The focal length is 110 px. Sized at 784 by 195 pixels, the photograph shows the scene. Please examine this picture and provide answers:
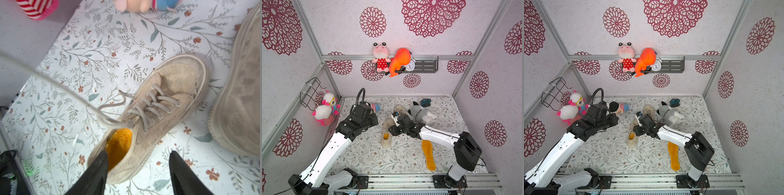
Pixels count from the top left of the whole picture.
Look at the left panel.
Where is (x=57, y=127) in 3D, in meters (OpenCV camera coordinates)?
(-0.192, 0.076, 0.311)

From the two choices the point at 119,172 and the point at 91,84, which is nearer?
the point at 119,172

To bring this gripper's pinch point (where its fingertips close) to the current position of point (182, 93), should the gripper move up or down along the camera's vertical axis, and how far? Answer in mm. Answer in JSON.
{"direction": "up", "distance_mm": 55}

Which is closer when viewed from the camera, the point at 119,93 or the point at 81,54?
the point at 119,93

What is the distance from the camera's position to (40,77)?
1.302 ft

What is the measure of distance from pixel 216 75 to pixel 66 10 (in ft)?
1.85

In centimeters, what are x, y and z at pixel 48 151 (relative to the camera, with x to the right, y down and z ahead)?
(-21.1, 13.0, 30.3)

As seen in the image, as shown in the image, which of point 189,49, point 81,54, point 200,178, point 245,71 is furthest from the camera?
point 81,54

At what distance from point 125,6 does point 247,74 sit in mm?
268

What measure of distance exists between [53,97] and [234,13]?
1.615ft

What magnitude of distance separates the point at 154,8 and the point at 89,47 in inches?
8.37

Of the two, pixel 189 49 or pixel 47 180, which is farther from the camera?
pixel 47 180

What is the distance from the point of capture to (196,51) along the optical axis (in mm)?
217

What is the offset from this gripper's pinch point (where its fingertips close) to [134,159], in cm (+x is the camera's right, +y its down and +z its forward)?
(-0.1, 3.1, 5.6)

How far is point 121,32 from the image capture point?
0.31m

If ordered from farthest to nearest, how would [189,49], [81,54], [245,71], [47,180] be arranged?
[81,54] > [47,180] > [189,49] > [245,71]

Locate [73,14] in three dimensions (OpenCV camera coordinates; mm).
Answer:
(-215, -299, 433)

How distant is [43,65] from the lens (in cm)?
40.6

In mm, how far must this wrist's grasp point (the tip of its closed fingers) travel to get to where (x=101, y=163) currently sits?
33

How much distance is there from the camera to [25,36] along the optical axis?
1.406ft

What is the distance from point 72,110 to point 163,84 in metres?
0.25

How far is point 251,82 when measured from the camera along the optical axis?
12.1cm

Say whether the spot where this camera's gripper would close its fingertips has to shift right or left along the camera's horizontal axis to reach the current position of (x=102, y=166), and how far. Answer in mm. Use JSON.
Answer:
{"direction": "left", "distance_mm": 29}

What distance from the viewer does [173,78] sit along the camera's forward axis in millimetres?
175

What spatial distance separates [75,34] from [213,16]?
40.2cm

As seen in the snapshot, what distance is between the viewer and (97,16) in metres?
0.37

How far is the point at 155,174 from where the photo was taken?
0.19 metres
